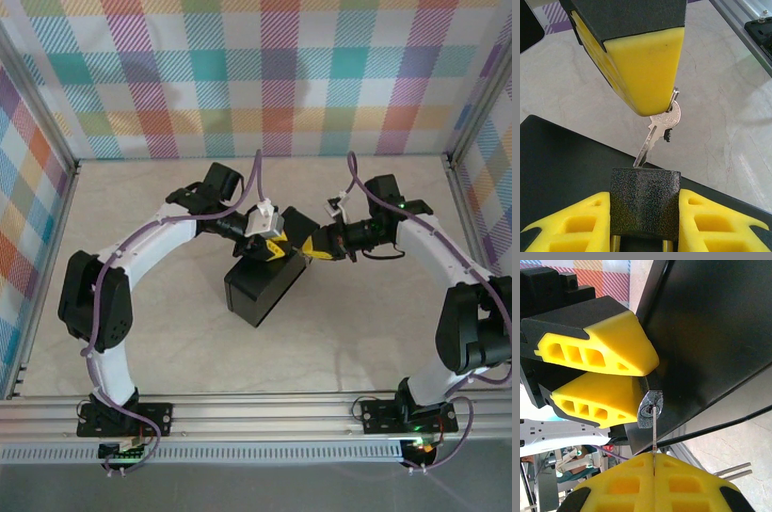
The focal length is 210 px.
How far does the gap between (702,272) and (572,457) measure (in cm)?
151.1

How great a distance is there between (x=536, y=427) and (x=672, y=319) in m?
0.434

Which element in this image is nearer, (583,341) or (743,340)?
(743,340)

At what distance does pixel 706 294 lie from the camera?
0.078 meters

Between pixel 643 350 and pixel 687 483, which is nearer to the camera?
pixel 687 483

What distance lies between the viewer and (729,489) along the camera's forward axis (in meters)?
0.061

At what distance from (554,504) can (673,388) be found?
116.5 centimetres

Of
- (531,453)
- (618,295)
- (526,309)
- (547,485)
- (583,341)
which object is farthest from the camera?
(547,485)

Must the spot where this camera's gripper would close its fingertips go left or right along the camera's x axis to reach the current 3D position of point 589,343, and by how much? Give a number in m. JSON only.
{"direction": "left", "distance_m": 0.032}

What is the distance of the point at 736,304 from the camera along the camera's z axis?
66 mm

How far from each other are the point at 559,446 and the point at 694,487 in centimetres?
47.1

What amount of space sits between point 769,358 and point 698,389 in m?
0.037

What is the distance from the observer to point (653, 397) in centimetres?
10.5

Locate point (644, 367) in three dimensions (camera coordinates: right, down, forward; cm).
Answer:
(-0.1, -1.0, 10.9)

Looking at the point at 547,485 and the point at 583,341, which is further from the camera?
the point at 547,485

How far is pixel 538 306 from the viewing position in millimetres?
131

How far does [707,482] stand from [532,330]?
0.109 m

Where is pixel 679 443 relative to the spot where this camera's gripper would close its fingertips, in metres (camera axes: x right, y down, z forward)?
(0.075, 0.098, 0.385)

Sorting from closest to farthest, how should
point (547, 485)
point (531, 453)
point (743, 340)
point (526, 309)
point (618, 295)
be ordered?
point (743, 340) → point (526, 309) → point (531, 453) → point (618, 295) → point (547, 485)

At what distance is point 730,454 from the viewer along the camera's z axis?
329mm

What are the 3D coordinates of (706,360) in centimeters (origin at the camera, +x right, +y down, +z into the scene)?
(2.5, -1.1, 8.5)

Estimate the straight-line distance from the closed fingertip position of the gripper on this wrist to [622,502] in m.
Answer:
0.036

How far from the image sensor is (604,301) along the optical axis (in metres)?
0.130

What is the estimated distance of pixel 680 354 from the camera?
0.103 meters

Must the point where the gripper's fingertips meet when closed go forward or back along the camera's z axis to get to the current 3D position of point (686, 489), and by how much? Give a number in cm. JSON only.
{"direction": "back", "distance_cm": 2.0}

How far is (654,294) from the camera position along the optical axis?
11.7 cm

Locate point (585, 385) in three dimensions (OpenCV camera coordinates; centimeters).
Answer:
(-4.1, 0.0, 14.4)
